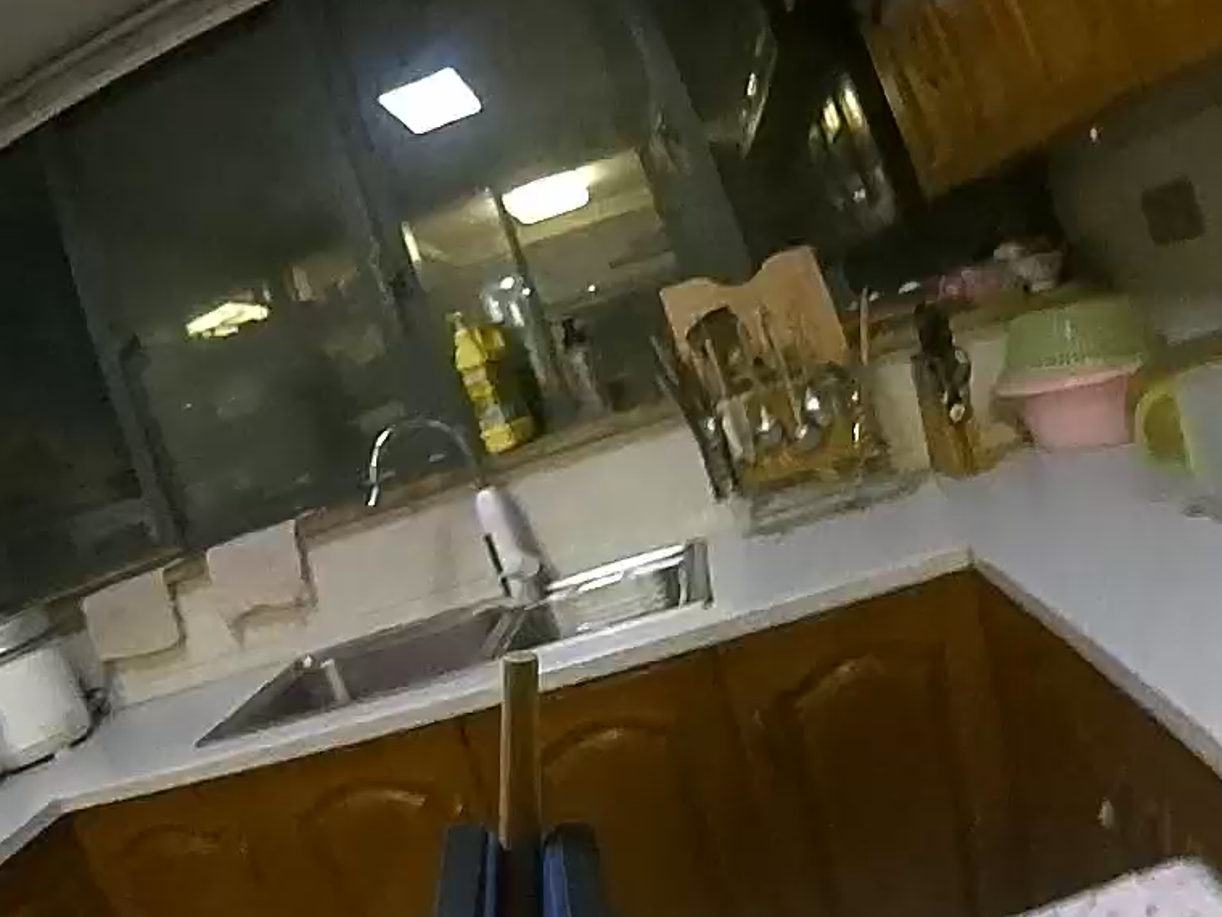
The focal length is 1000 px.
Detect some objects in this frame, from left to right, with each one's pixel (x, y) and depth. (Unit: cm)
yellow bottle: [504, 422]; 173.4 cm
stainless steel sink: [618, 592]; 154.6 cm
pink plastic basin: [1087, 407]; 130.7 cm

